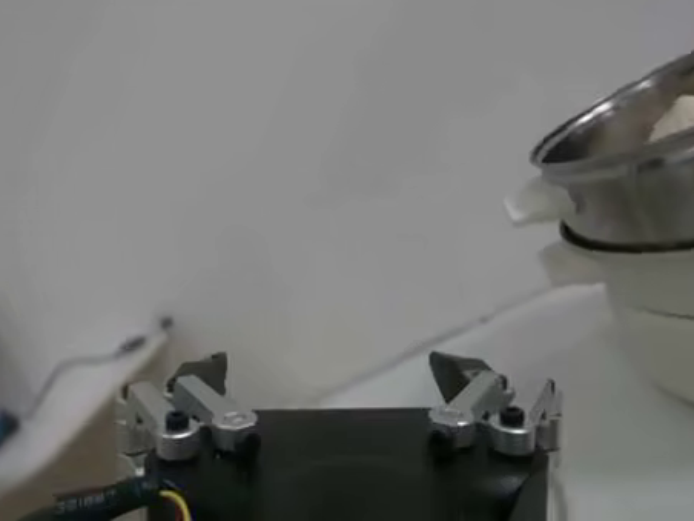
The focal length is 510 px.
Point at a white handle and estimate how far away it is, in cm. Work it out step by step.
Location: (538, 203)
Opposite edges: (509, 217), (562, 190)
Apparent span = √((562 − 509)² + (217 − 190)²) = 59 px
True span ≈ 4.4 cm
Depth = focal length × true span / apparent span = 510 × 4.4 / 59 = 38.0 cm
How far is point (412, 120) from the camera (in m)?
0.668
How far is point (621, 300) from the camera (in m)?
0.390
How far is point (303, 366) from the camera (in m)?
0.752
